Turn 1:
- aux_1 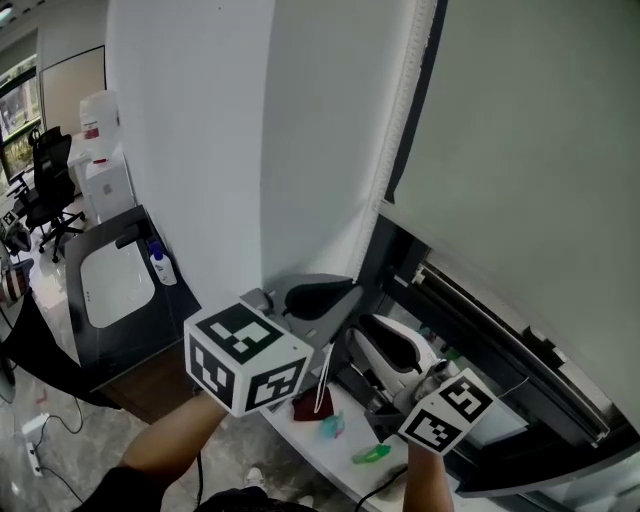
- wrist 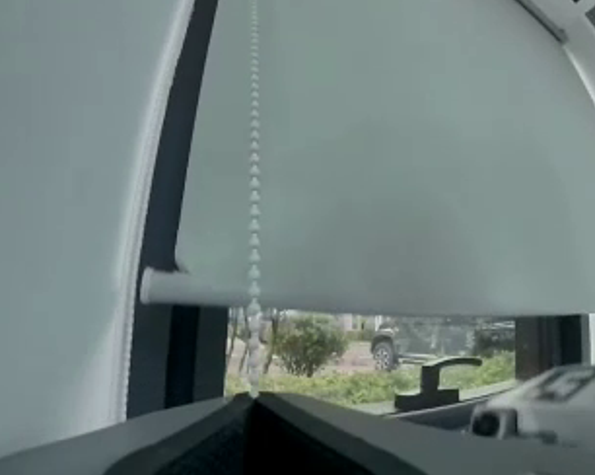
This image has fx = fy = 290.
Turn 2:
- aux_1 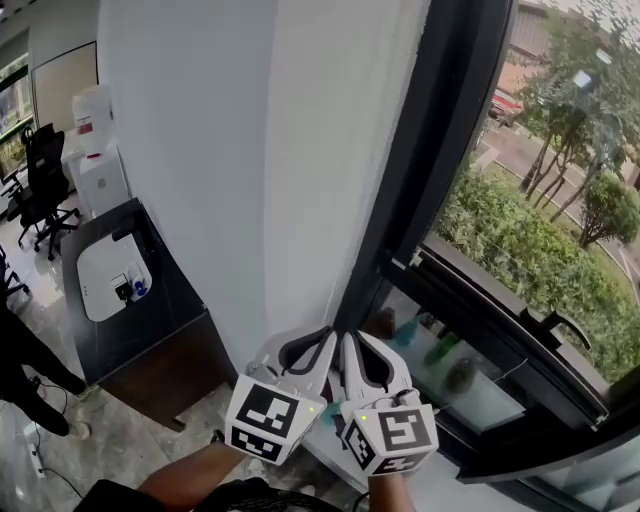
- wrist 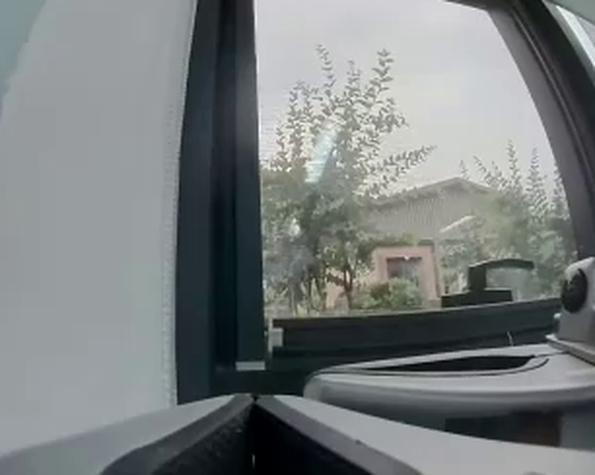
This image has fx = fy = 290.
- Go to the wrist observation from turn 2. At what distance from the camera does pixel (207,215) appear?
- 0.297 m, roughly.
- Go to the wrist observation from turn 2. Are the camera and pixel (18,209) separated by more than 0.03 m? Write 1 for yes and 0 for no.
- 1
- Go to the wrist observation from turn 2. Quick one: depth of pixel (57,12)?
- Estimated at 0.088 m.
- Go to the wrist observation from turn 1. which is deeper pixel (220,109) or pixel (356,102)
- That would be pixel (356,102).
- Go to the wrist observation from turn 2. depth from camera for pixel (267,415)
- I'd estimate 0.092 m.
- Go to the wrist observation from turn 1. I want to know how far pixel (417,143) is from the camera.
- I'd say 0.301 m.
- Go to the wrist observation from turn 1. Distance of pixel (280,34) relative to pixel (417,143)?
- My estimate is 0.191 m.
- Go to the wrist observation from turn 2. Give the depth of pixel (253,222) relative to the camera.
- Maybe 0.342 m.
